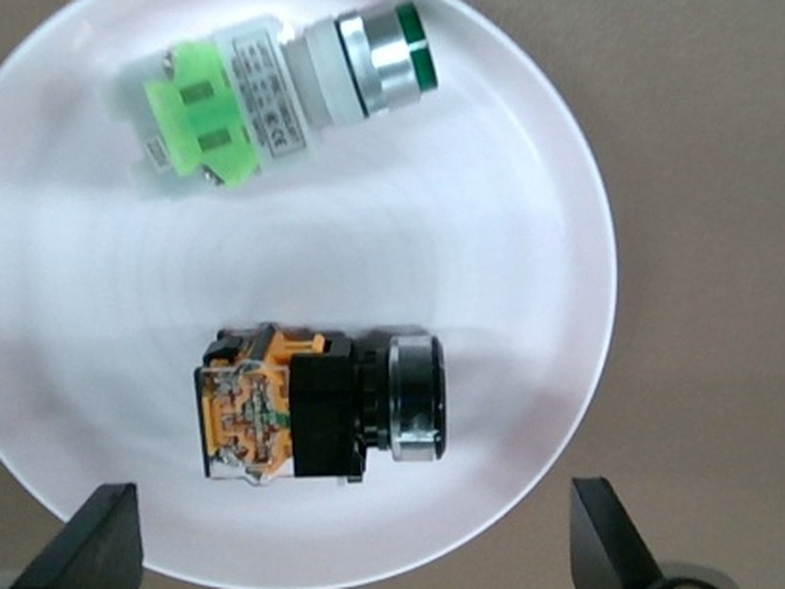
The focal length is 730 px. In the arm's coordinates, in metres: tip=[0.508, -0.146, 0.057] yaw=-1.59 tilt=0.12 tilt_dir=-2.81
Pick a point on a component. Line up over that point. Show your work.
Component: pixel (295, 403)
Where the gripper would land: (355, 423)
Gap right in the image: about -0.015 m
Gap up in the image: about 0.006 m
Image right, in the arm's axes = (cos(yaw), sin(yaw)) = (cos(-1.59), sin(-1.59)) = (-0.019, -1.000)
Image up, in the arm's axes = (-sin(yaw), cos(yaw)) = (1.000, -0.019)
Move = gap right * image right + gap up * image up = -0.015 * (-0.019, -1.000) + 0.006 * (1.000, -0.019) = (0.006, 0.015) m
Target = tip + move = (0.508, -0.146) + (0.006, 0.015) = (0.514, -0.131) m
Distance to move = sqrt(0.006^2 + 0.015^2) = 0.016 m
Lined up before moving (within 0.02 m)? 0.016 < 0.02, so yes
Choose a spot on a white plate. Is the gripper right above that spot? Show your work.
White plate: pixel (450, 216)
Where the gripper would land: (355, 423)
Gap right in the image: about 0.029 m
Gap up in the image: about 0.050 m
Image right, in the arm's axes = (cos(yaw), sin(yaw)) = (cos(-1.59), sin(-1.59)) = (-0.019, -1.000)
Image up, in the arm's axes = (-sin(yaw), cos(yaw)) = (1.000, -0.019)
Move = gap right * image right + gap up * image up = 0.029 * (-0.019, -1.000) + 0.050 * (1.000, -0.019) = (0.049, -0.030) m
Target = tip + move = (0.508, -0.146) + (0.049, -0.030) = (0.557, -0.176) m
Distance to move = sqrt(0.049^2 + (-0.030)^2) = 0.057 m
Lined up (within 0.02 m)? 0.057 >= 0.02, so no
